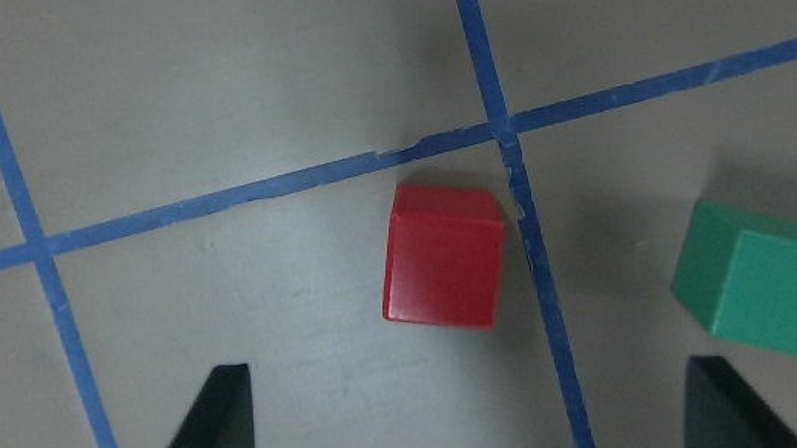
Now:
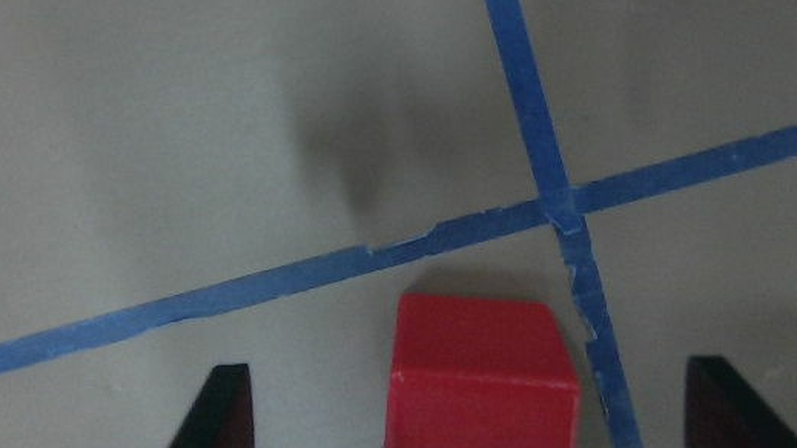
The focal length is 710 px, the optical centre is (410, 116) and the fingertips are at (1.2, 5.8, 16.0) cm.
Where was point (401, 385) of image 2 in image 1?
[395, 224]
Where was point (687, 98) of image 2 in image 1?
[583, 61]
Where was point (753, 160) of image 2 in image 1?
[626, 99]
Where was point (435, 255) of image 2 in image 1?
[420, 159]
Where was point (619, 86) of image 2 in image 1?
[540, 53]
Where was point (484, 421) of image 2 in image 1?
[446, 245]
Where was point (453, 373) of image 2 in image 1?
[428, 216]
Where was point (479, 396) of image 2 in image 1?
[443, 229]
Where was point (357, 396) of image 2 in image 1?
[365, 254]
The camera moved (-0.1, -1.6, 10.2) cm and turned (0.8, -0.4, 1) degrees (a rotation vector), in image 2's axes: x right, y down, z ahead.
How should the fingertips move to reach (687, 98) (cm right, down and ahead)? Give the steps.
Same point in image 1: (583, 61)
Lens distortion: small
With the camera's turn undone = (583, 61) rotated by (-0.8, 0.4, -1) degrees = (587, 68)
Disparity in x = 587 - 687 = -100 px
Pixels from centre = 587 - 410 = 177 px
Depth = (focal length × move right - pixels from centre × move ahead) / disparity = (710 × (-0.1) - 177 × 10.2) / (-100) = (-71 - 1805.4) / (-100) = -1876.4 / (-100) = 18.8 cm
Right of the camera = (x - centre x) × depth / focal length = (687 - 410) × 18.8 / 710 = 7.3 cm
Down from the camera = (y - centre y) × depth / focal length = (98 - 116) × 18.8 / 710 = -0.5 cm
Offset = (right, down, depth) - fingertips = (7.3, -0.5, 18.8) - (1.2, 5.8, 16.0) = (6.1, -6.3, 2.8) cm
Between the fingers? no
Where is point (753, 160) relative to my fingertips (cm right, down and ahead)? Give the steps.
Same point in image 1: (626, 99)
Lens distortion: small
With the camera's turn undone = (626, 99) rotated by (-0.8, 0.4, -1) degrees = (631, 105)
Disparity in x = 631 - 753 = -122 px
Pixels from centre = 631 - 410 = 221 px
Depth = (focal length × move right - pixels from centre × move ahead) / disparity = (710 × (-0.1) - 221 × 10.2) / (-122) = (-71 - 2254.2) / (-122) = -2325.2 / (-122) = 19.1 cm
Right of the camera = (x - centre x) × depth / focal length = (753 - 410) × 19.1 / 710 = 9.2 cm
Down from the camera = (y - centre y) × depth / focal length = (160 - 116) × 19.1 / 710 = 1.2 cm
Offset = (right, down, depth) - fingertips = (9.2, 1.2, 19.1) - (1.2, 5.8, 16.0) = (8.0, -4.6, 3.1) cm
Between the fingers? no
